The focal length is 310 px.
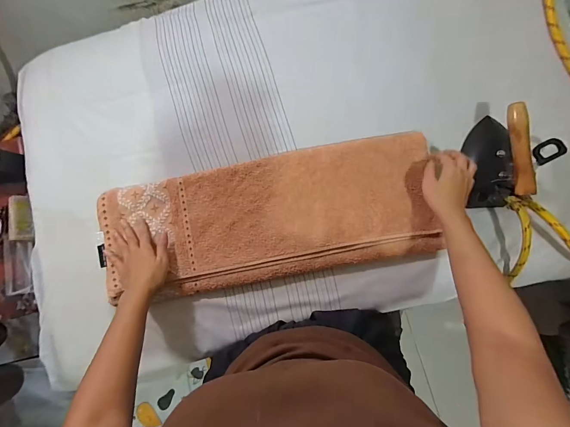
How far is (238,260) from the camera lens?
2.043ft

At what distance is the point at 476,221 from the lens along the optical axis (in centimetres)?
64.0

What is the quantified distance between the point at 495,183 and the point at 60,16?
3.879ft

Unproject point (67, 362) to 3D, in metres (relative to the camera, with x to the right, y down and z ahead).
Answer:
(-0.454, 0.312, 0.642)

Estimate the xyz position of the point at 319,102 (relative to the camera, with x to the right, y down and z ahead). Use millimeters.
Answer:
(76, -245, 677)

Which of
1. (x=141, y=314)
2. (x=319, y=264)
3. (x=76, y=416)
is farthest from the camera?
(x=319, y=264)

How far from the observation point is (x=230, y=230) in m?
0.636

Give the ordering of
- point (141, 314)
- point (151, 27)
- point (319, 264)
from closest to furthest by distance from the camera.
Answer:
point (141, 314), point (319, 264), point (151, 27)

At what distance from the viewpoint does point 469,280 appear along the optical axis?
1.409 feet

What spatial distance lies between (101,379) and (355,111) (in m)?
0.657

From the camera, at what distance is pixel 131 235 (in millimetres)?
622

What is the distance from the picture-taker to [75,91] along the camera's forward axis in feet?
2.162

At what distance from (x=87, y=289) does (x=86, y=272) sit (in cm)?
3.6

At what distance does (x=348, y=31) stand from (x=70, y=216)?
735 millimetres

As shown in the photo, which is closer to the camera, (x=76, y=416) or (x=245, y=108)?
(x=76, y=416)

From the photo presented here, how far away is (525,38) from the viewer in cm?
62.2

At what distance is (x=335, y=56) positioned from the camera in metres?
0.678

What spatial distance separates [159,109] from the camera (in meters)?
0.677

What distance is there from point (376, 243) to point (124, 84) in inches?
25.07

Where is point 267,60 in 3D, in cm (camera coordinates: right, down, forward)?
(-3.7, -33.6, 67.4)

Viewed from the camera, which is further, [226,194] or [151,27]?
[151,27]

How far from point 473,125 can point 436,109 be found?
83mm

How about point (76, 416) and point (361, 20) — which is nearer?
point (76, 416)
